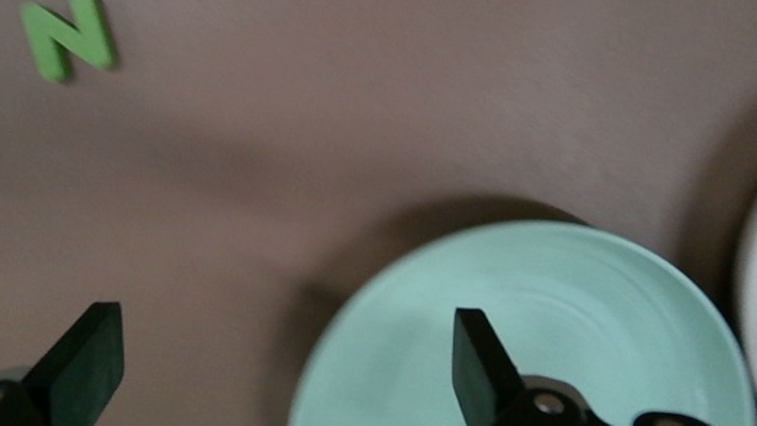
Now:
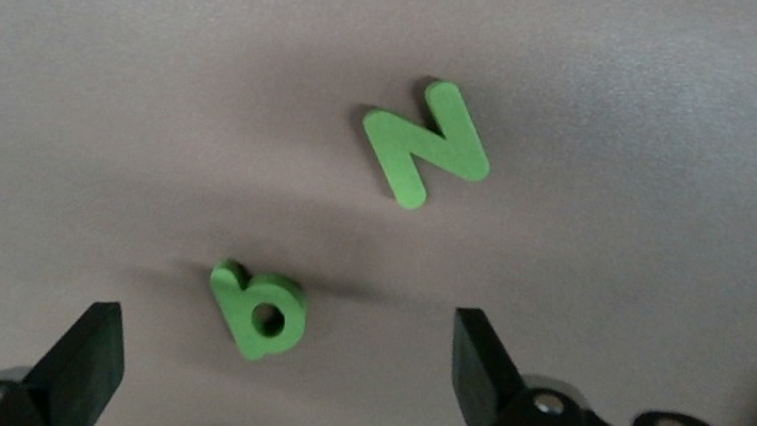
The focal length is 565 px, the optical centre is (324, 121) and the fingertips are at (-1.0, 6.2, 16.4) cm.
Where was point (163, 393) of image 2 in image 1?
out of view
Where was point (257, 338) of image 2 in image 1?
out of view
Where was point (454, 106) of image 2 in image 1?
[87, 9]
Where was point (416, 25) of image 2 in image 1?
out of view
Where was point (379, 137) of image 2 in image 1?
[31, 24]
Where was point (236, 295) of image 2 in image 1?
out of view
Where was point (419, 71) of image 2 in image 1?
out of view
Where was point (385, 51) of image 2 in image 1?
out of view
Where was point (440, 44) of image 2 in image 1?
out of view
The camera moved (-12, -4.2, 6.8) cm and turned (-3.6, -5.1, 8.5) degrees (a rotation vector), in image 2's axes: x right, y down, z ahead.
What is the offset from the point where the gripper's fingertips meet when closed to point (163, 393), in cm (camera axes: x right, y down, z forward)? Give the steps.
In image 1: out of view, so can't triangulate
Depth ≈ 19.2 cm
Right of the camera = (x - centre x) * depth / focal length = (163 - 324) * 19.2 / 565 = -5.5 cm
Down from the camera = (y - centre y) * depth / focal length = (393 - 121) * 19.2 / 565 = 9.2 cm
Offset = (right, down, depth) - fingertips = (-5.5, 9.2, 19.2) - (-1.0, 6.2, 16.4) = (-4.5, 3.0, 2.8) cm
Between the fingers? no
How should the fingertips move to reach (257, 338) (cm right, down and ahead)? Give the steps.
In image 1: out of view, so can't triangulate
Depth ≈ 17.9 cm
Right of the camera = (x - centre x) * depth / focal length = (257 - 324) * 17.9 / 565 = -2.1 cm
Down from the camera = (y - centre y) * depth / focal length = (338 - 121) * 17.9 / 565 = 6.9 cm
Offset = (right, down, depth) - fingertips = (-2.1, 6.9, 17.9) - (-1.0, 6.2, 16.4) = (-1.1, 0.7, 1.5) cm
Between the fingers? maybe
